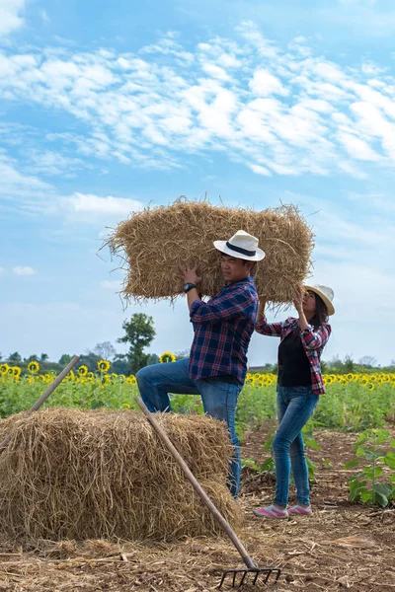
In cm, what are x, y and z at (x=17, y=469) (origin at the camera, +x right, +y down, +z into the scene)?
(-120, 116, 457)

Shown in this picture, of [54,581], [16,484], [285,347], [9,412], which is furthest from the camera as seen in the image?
[9,412]

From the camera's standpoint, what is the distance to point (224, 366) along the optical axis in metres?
4.90

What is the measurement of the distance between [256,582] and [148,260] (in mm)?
2514

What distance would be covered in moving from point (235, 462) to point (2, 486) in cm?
168

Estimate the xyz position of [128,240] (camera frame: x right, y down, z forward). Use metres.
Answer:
(-0.54, -0.44, 5.41)

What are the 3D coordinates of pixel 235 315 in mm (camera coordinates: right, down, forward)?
(269, 136, 4844)

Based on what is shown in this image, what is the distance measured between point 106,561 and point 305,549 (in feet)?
4.35

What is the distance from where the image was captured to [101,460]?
14.5 ft

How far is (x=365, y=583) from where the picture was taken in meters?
3.85

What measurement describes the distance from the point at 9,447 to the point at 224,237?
2179 mm

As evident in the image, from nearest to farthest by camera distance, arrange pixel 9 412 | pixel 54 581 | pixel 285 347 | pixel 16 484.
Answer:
pixel 54 581 → pixel 16 484 → pixel 285 347 → pixel 9 412

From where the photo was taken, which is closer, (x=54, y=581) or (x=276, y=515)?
(x=54, y=581)

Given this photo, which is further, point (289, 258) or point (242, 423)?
point (242, 423)

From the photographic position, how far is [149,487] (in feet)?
14.9

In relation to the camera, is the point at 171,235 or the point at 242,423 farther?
the point at 242,423

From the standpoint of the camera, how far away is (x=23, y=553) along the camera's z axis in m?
4.32

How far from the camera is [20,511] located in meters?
4.59

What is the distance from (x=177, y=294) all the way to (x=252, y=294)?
2.31 ft

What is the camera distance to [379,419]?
1145cm

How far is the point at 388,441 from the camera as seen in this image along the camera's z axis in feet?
31.2

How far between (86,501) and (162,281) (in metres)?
1.72

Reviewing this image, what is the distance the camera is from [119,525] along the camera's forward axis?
4.47 m
